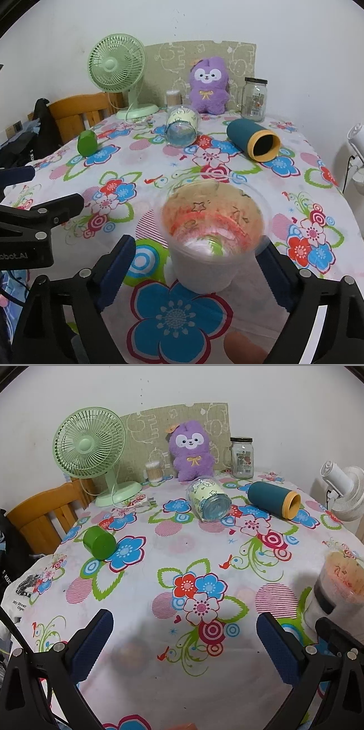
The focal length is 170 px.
**Point [300, 185] vs point [199, 151]: is the first one farther from the camera?**
No

**Tell me the distance between point [224, 198] and point [153, 310].**
About 114 mm apart.

**What distance is point [266, 257] from the camera at?**
It's 86 mm away.

**How far is point [153, 310] from me, looking through this camera?**
Close to 113 mm.

**Point [137, 149] from point [300, 185], distance?**
About 313 mm.

**Please identify which of point [137, 149] and point [224, 198] is nearest the camera.**
Point [224, 198] is in front.

